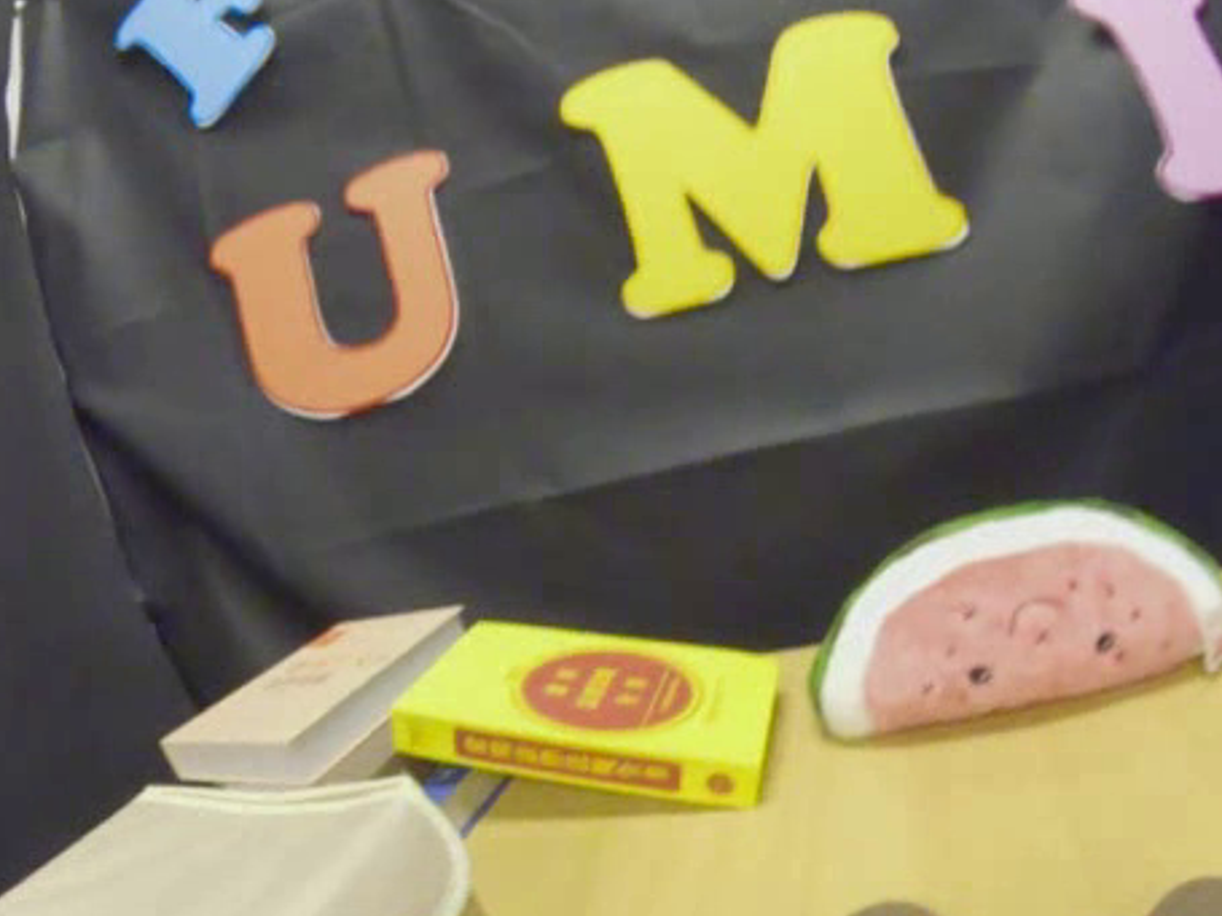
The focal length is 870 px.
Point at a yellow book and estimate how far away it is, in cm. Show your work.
Pixel: (635, 715)
Opposite edges: (412, 687), (769, 735)
Apparent size = √((769 - 412)² + (735 - 687)²) = 360 px
Actual size ≈ 25.3 cm
Distance = focal length · actual size / apparent size = 870 · 25.3 / 360 = 61.1 cm
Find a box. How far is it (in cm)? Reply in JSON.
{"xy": [288, 729], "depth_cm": 56.7}
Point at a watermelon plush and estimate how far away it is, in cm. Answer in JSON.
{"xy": [1051, 603], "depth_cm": 51.8}
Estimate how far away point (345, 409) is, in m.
0.964
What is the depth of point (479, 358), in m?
0.911
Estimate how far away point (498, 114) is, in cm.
82.2
